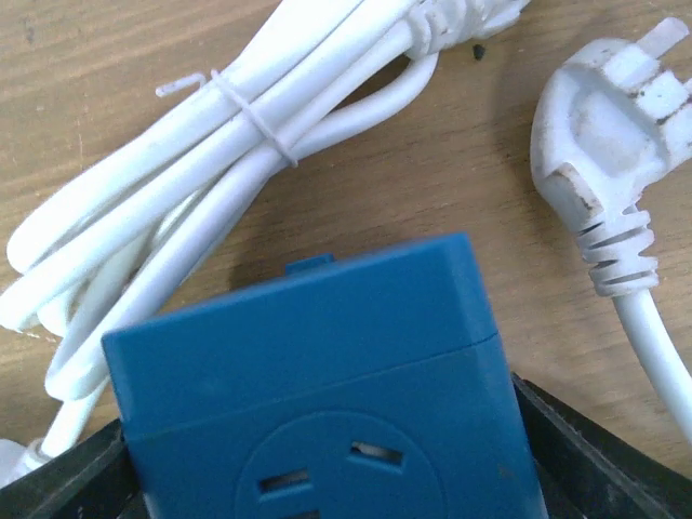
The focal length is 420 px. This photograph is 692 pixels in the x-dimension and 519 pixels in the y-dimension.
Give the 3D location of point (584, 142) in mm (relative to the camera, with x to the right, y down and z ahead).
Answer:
(51, -26, 90)

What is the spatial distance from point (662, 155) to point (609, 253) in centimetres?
2.2

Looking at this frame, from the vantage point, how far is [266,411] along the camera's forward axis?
63 mm

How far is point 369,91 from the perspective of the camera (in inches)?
4.45

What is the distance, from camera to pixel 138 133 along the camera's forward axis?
0.120m

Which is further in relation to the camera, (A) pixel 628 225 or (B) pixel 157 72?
(B) pixel 157 72

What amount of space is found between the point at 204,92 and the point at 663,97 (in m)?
0.092

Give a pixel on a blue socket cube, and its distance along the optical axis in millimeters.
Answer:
(314,346), 62 millimeters

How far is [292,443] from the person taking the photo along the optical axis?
0.063 m

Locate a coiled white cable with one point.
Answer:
[216,162]

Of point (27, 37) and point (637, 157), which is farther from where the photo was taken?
point (27, 37)

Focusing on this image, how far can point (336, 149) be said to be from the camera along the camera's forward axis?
11.7cm

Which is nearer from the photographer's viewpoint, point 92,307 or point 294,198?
point 92,307

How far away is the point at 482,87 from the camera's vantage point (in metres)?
0.115

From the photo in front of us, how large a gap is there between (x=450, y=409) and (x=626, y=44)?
0.083 meters

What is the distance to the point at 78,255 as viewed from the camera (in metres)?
0.085

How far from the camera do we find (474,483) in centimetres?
6.2

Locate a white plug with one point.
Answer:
(600, 130)

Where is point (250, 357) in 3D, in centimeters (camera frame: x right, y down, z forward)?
(-1.5, 1.4, 6.3)

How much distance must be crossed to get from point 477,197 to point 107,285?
95mm
